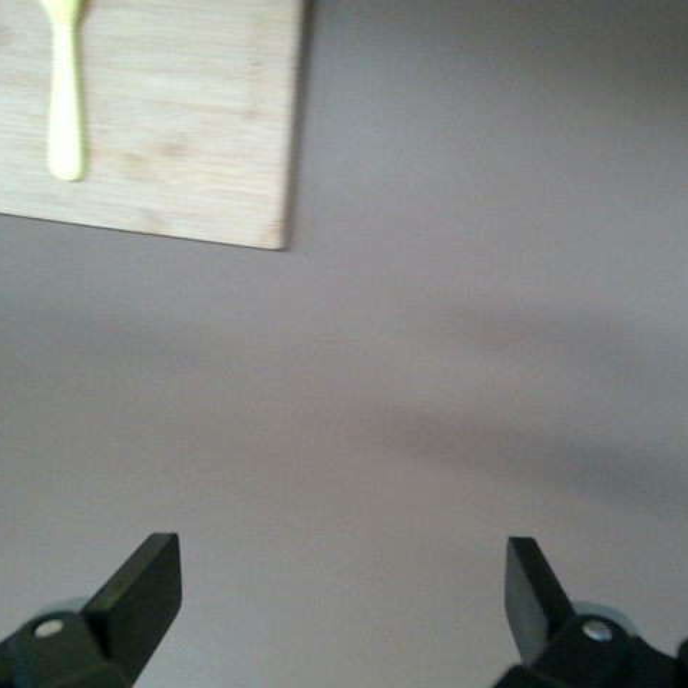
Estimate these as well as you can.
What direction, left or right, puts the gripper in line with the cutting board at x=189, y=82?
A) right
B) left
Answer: B) left
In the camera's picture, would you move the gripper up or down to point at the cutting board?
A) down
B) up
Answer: B) up
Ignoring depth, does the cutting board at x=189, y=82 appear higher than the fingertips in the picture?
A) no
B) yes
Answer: B) yes
